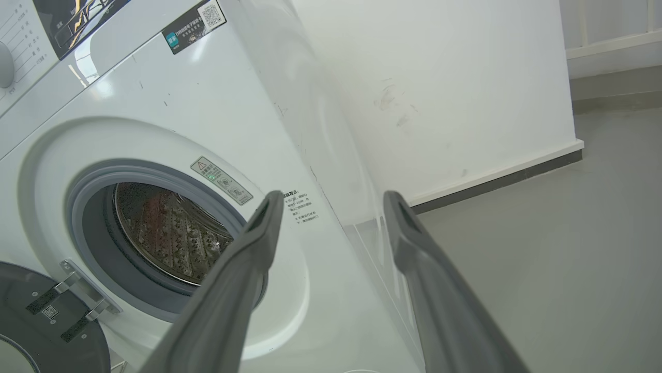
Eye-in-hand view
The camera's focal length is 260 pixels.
The distance from the camera to the spot at pixel (480, 210) is 88.3 cm.
Seen from the camera, the spot at pixel (576, 168) lies at a depth of 83.9 cm.
Comparing how far the spot at pixel (619, 202) and the spot at pixel (272, 219) are from the camera, the farther is the spot at pixel (619, 202).
The estimated depth of the spot at pixel (493, 208) from the camera is 86.2 cm.
The Euclidean distance from the spot at pixel (619, 202) to the spot at pixel (272, 219) measures 98.7 cm.
Going straight from the spot at pixel (310, 217) to the spot at pixel (595, 126) covers 127.1 cm.
